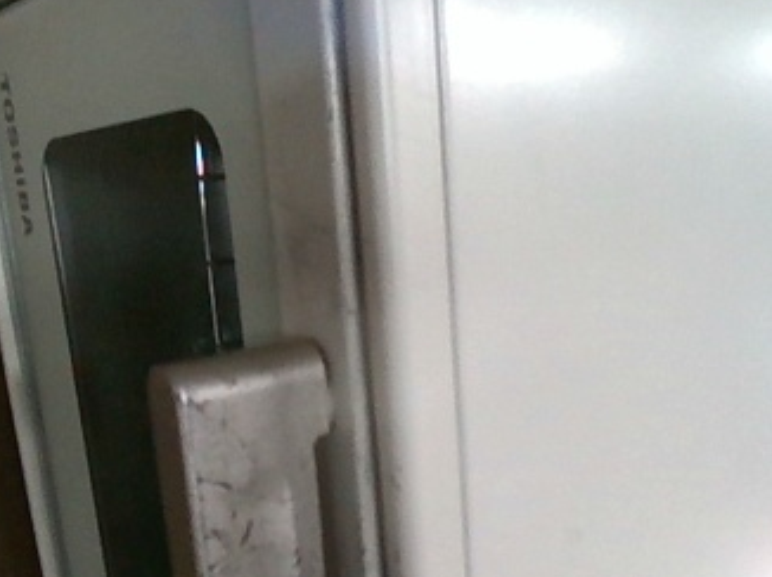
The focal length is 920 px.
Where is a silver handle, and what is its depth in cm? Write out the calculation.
Pixel: (247, 540)
Edge pixels: (174, 574), (322, 555)
Apparent span = sqrt((322 - 174)**2 + (574 - 555)**2) = 149 px
True span ~ 2.4 cm
Distance from the camera = focal length * true span / apparent span = 920 * 2.4 / 149 = 14.8 cm
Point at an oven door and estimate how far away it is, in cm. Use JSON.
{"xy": [112, 365], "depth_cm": 22.7}
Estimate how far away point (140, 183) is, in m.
0.20
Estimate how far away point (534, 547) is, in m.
0.17
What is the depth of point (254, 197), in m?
0.15
